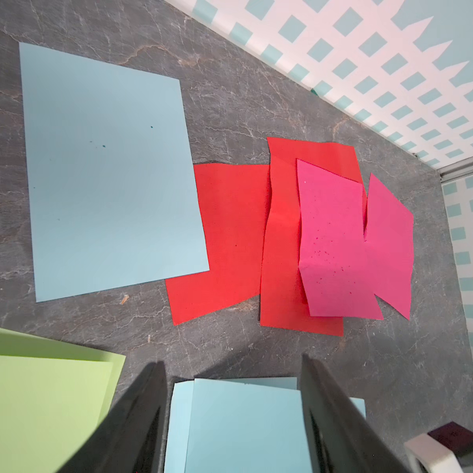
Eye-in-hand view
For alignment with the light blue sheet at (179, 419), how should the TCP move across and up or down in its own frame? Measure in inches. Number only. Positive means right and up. -1.7, -6.1
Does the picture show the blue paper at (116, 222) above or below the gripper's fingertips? above
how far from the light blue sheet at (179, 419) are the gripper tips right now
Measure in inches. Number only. 7.0
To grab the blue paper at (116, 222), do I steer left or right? left
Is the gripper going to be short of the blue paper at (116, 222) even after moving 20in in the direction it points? no
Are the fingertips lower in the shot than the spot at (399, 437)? no
